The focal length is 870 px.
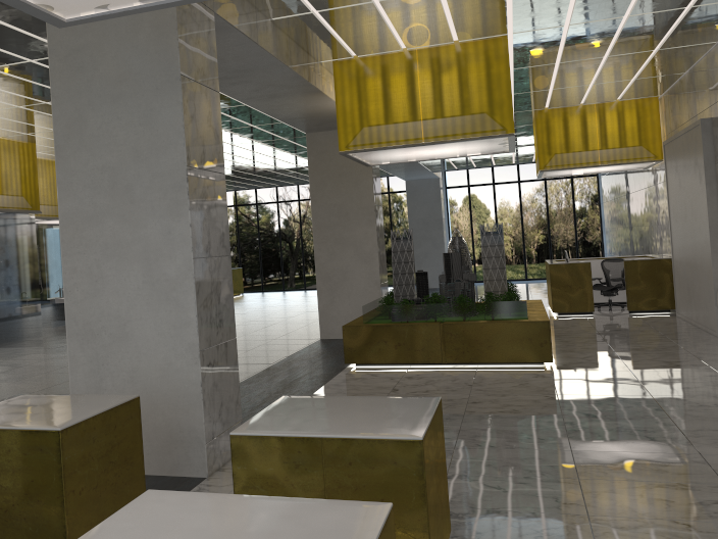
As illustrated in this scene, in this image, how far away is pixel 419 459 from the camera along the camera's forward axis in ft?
19.3

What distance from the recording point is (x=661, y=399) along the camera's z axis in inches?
534

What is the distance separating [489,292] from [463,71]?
4.17m

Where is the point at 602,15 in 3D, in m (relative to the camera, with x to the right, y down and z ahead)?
(3.87, -4.19, 15.75)

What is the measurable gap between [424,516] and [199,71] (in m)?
5.92

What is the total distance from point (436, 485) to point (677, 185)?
63.1ft

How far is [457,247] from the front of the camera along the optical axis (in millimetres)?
21152

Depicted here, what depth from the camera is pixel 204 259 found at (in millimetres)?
9641

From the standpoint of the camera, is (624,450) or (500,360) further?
(500,360)

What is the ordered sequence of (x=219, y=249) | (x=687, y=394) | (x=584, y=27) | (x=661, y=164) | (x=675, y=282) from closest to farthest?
(x=219, y=249) < (x=687, y=394) < (x=584, y=27) < (x=675, y=282) < (x=661, y=164)

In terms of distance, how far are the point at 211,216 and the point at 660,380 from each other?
8.41m

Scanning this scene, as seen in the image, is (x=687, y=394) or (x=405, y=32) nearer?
(x=687, y=394)

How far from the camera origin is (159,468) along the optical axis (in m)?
9.43

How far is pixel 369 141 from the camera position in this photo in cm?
1686

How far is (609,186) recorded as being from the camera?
42171mm

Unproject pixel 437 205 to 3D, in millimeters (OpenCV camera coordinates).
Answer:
(3624, -3144, 44995)

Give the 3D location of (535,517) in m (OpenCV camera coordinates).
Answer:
(1.42, 2.09, 8.11)

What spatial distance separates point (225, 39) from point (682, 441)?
7.35m

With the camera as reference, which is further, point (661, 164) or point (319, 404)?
point (661, 164)

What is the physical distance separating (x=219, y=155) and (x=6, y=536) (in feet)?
17.7

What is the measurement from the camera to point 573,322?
25160mm

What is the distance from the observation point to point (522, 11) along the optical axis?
14.8 meters

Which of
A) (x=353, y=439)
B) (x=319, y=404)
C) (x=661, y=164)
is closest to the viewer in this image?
(x=353, y=439)
